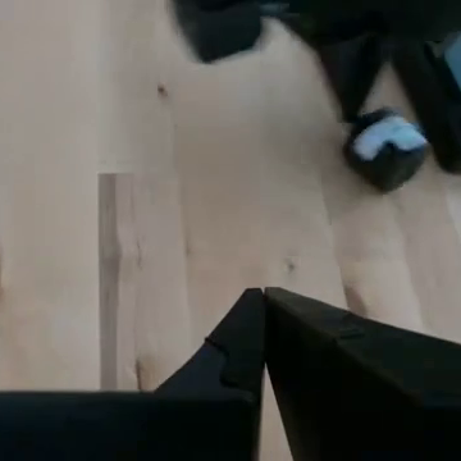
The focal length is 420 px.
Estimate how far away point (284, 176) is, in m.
0.25
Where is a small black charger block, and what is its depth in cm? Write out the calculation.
Location: (386, 147)
Edge pixels: (356, 119), (411, 174)
Size in pixels = √((411 − 356)² + (174 − 119)²) = 78 px
Physical size ≈ 4.8 cm
Depth = focal length × physical size ÷ size in pixels = 420 × 4.8 ÷ 78 = 25.8 cm
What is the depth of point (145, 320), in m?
0.20
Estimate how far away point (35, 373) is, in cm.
18.5
